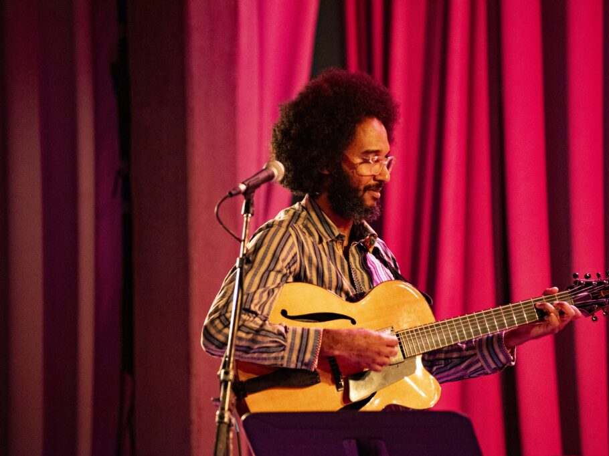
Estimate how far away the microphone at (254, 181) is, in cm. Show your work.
Opposite edges: (230, 197), (279, 161)
True size parallel to the image plane: about 15.4 cm
Size in the image = sqrt((279 - 230)^2 + (197 - 161)^2) = 61 px
Focal length: about 2470 px
Depth = focal length * true size / size in the image = 2470 * 15.4 / 61 = 623.6 cm
